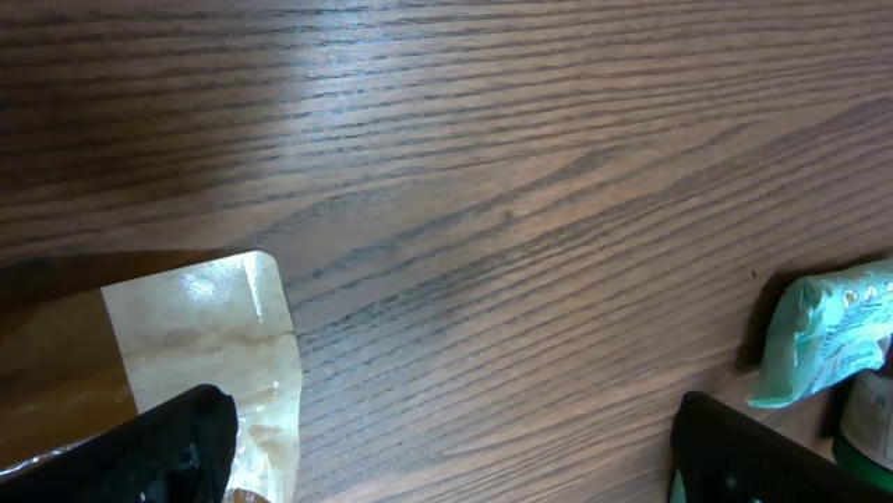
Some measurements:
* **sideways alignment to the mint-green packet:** right 19 cm
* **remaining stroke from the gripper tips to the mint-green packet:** 12 cm
